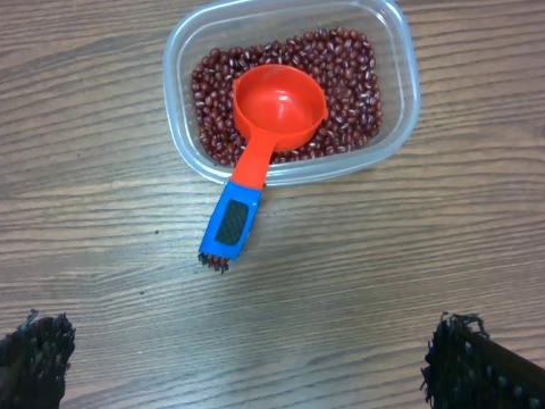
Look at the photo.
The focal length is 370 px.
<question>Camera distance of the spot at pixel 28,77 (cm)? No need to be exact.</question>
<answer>about 29 centimetres</answer>
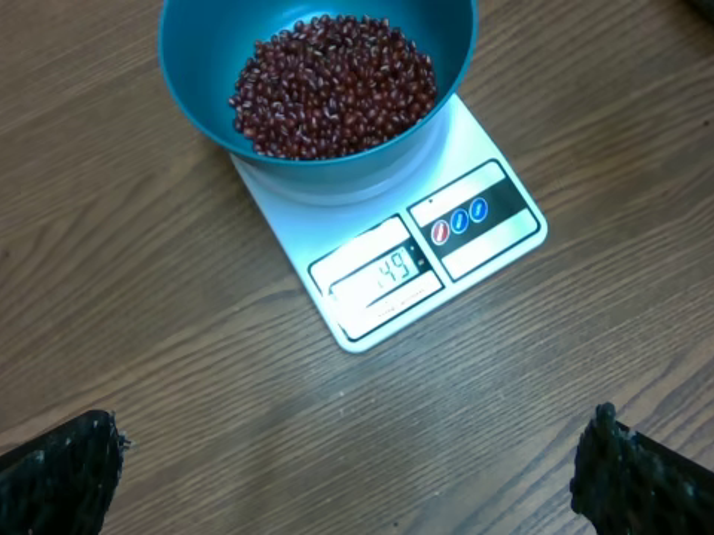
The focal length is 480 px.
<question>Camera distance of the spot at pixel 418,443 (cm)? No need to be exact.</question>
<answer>about 29 centimetres</answer>
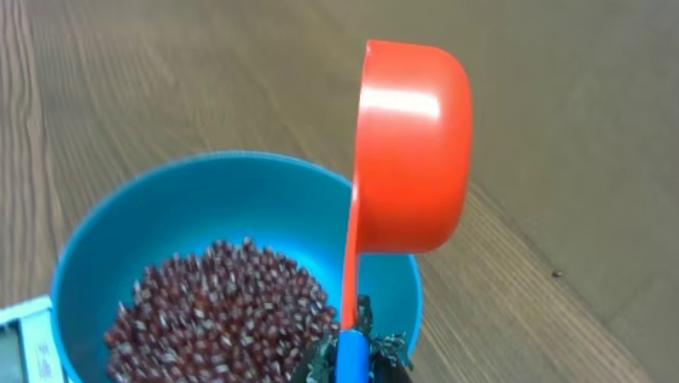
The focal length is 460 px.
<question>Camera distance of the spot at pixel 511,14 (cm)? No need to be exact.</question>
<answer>about 41 centimetres</answer>
